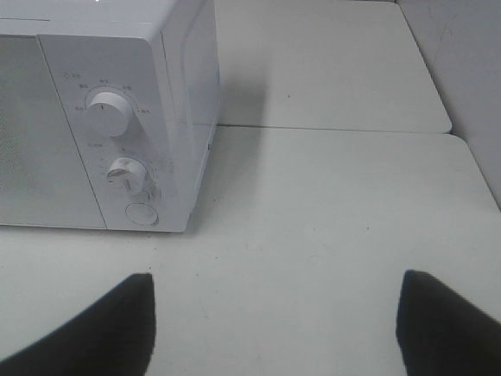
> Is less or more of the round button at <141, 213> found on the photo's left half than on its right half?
more
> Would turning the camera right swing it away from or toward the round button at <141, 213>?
away from
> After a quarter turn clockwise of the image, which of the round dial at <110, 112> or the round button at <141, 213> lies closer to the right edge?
the round dial
